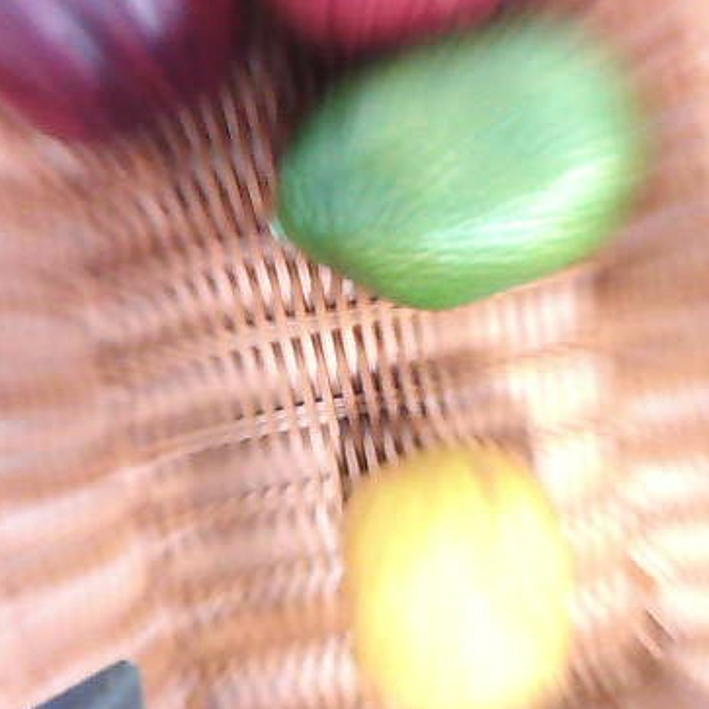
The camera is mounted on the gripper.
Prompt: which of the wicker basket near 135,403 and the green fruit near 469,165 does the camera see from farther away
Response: The wicker basket.

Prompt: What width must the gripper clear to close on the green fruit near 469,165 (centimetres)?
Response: 5.9 centimetres.

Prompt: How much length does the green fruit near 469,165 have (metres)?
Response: 0.093 metres.

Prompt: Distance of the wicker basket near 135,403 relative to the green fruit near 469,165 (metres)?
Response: 0.116 metres.

